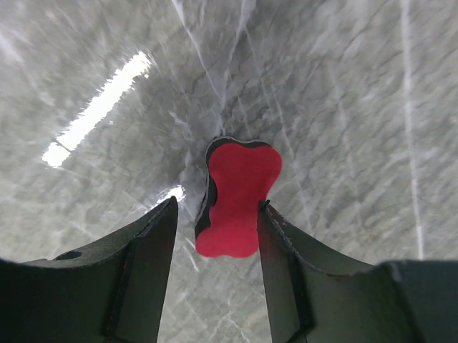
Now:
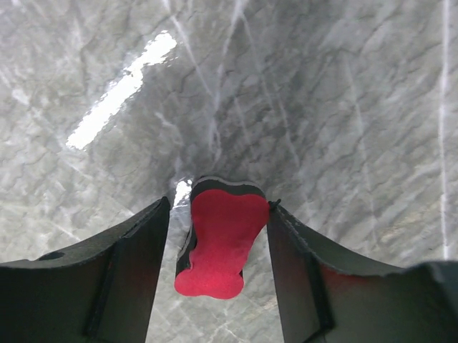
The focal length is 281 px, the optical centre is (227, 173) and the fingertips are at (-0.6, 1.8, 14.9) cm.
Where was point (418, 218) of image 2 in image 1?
[395, 201]
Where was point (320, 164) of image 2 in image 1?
[311, 155]
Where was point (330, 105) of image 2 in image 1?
[318, 103]
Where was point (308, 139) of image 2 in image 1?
[300, 133]
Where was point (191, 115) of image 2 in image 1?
[200, 113]
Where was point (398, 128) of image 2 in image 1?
[374, 122]
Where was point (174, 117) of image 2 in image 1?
[186, 116]
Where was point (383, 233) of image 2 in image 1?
[367, 216]
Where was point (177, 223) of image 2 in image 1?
[185, 214]
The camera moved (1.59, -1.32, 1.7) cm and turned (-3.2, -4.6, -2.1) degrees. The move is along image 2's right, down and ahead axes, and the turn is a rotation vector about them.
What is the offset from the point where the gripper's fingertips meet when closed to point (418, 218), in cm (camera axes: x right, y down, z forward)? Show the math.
Match in image 1: (395, 201)
Lens distortion: small
Without the rotation = (395, 201) rotated by (3.2, 4.6, 2.1) degrees = (425, 193)
Disparity in y = 193 − 218 = -25 px
Pixels from centre = 193 − 173 = 20 px
Depth = (focal length × move down − pixels from centre × move ahead) ÷ disparity = (281 × (-1.32) − 20 × 1.7) ÷ (-25) = (-370.92 − 34) ÷ (-25) = -404.92 ÷ (-25) = 16.2 cm
Right of the camera ≈ 11.2 cm
Down from the camera ≈ 2.6 cm
Offset = (right, down, depth) − fingertips = (11.2, 2.6, 16.2) − (-0.6, 1.8, 14.9) = (11.8, 0.8, 1.3) cm
Between the fingers? no
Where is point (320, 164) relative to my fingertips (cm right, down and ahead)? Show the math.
Match in image 1: (311, 155)
Lens distortion: small
Without the rotation = (311, 155) rotated by (3.2, 4.6, 2.1) degrees = (338, 142)
Disparity in y = 142 − 164 = -22 px
Pixels from centre = 142 − 173 = -31 px
Depth = (focal length × move down − pixels from centre × move ahead) ÷ disparity = (281 × (-1.32) − (-31) × 1.7) ÷ (-22) = (-370.92 − (-52.7)) ÷ (-22) = -318.22 ÷ (-22) = 14.5 cm
Right of the camera = (x − centre x) × depth ÷ focal length = (320 − 227) × 14.5 ÷ 281 = 4.8 cm
Down from the camera = (y − centre y) × depth ÷ focal length = (164 − 173) × 14.5 ÷ 281 = -0.5 cm
Offset = (right, down, depth) − fingertips = (4.8, -0.5, 14.5) − (-0.6, 1.8, 14.9) = (5.4, -2.3, -0.4) cm
Between the fingers? no
